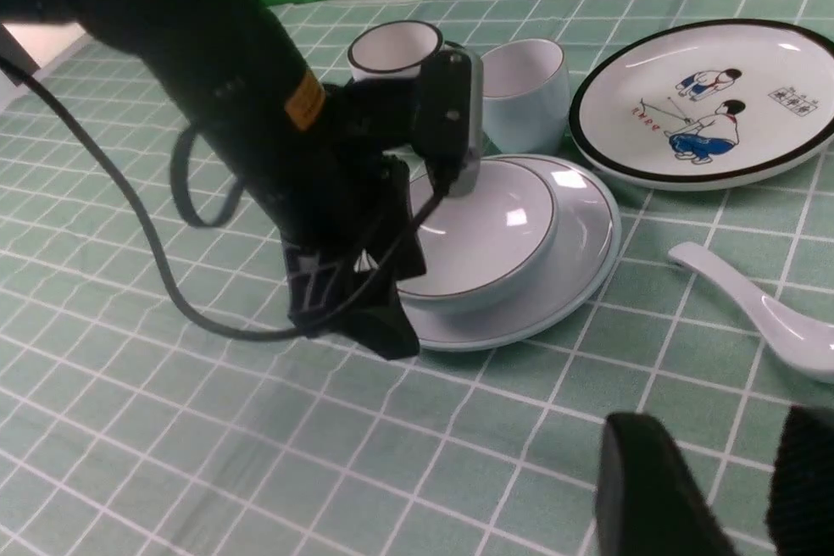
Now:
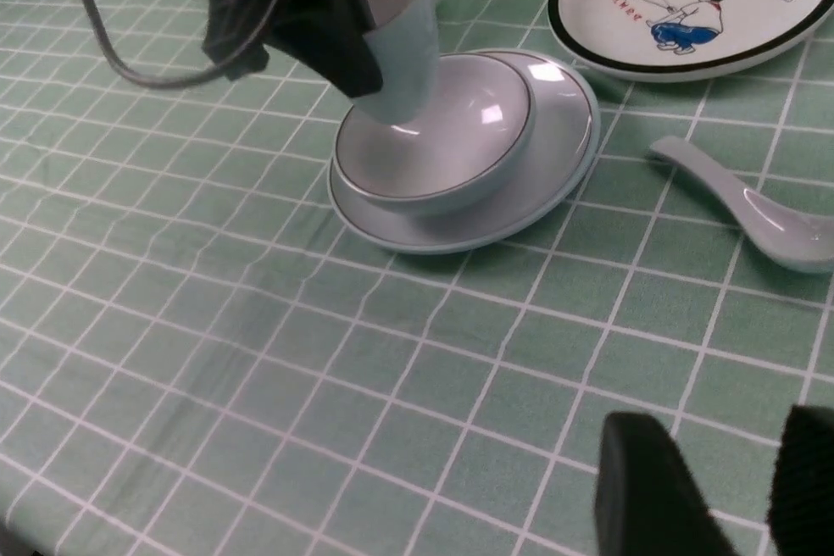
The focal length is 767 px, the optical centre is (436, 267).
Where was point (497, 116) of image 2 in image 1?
[522, 219]
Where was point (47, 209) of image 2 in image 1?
[83, 296]
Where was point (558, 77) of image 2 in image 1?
[581, 184]
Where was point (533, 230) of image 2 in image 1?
[555, 330]
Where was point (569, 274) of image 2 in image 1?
[591, 374]
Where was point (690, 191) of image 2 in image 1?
[710, 296]
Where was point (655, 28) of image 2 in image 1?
[673, 138]
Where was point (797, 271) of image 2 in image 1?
[817, 380]
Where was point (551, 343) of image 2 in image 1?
[573, 445]
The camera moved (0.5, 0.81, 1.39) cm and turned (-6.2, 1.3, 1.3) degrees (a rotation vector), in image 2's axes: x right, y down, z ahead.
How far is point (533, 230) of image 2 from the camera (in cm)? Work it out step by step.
In image 1: (555, 330)
Lens distortion: small
Without the rotation = (555, 330) rotated by (6.2, -1.3, -1.3) degrees = (537, 244)
Shift in y = 244 - 230 = 14 px
Pixels from centre = 244 - 267 = -23 px
Depth = (focal length * move down - pixels from centre * move ahead) / shift = (767 * 0.81 - (-23) * 1.39) / 14 = (621.27 - (-31.97)) / 14 = 653.24 / 14 = 46.7 cm
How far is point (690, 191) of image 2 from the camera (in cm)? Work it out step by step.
In image 1: (710, 296)
Lens distortion: small
Without the rotation = (710, 296) rotated by (6.2, -1.3, -1.3) degrees = (691, 207)
Shift in y = 207 - 191 = 16 px
Pixels from centre = 207 - 267 = -60 px
Depth = (focal length * move down - pixels from centre * move ahead) / shift = (767 * 0.81 - (-60) * 1.39) / 16 = (621.27 - (-83.4)) / 16 = 704.67 / 16 = 44.0 cm
